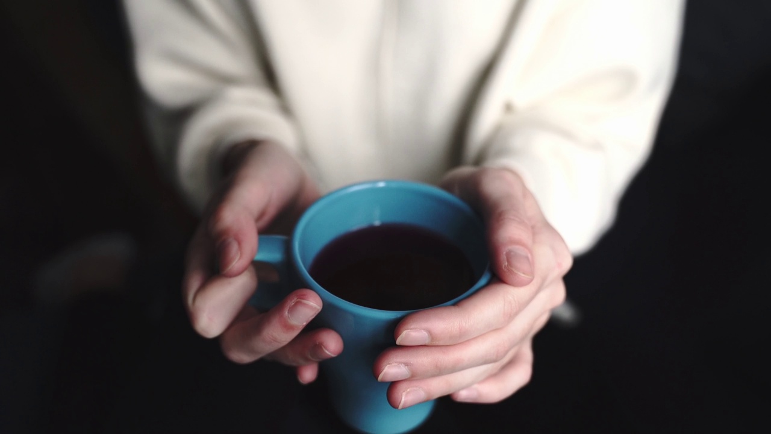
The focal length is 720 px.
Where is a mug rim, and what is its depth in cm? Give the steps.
Pixel: (377, 185)
Opposite edges: (290, 252), (482, 227)
Apparent size = √((482 - 290)² + (252 - 227)²) = 194 px
Actual size ≈ 8.1 cm
Distance from the camera = focal length × actual size / apparent size = 720 × 8.1 / 194 = 30.1 cm
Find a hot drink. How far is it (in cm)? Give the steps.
Pixel: (393, 268)
Opposite edges: (311, 265), (473, 271)
Apparent size = √((473 - 311)² + (271 - 265)²) = 162 px
Actual size ≈ 7.2 cm
Distance from the camera = focal length × actual size / apparent size = 720 × 7.2 / 162 = 32.0 cm
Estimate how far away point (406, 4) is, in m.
0.401
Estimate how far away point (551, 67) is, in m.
0.412
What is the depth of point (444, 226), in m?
0.323
